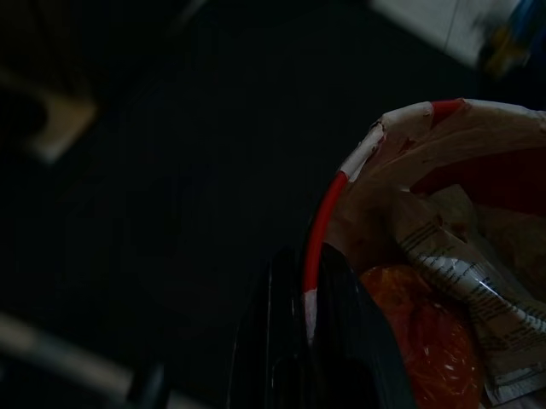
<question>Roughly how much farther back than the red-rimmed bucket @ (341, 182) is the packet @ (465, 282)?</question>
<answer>about 40 mm</answer>
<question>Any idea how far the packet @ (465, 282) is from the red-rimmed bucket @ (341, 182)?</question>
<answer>about 74 mm</answer>
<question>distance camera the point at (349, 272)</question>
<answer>about 81 mm</answer>
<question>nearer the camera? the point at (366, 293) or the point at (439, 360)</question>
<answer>the point at (366, 293)</answer>
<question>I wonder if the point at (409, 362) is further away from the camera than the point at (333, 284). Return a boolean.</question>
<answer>true</answer>
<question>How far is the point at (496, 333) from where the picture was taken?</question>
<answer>about 121 mm</answer>
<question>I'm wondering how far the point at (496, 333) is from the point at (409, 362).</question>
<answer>about 33 mm</answer>
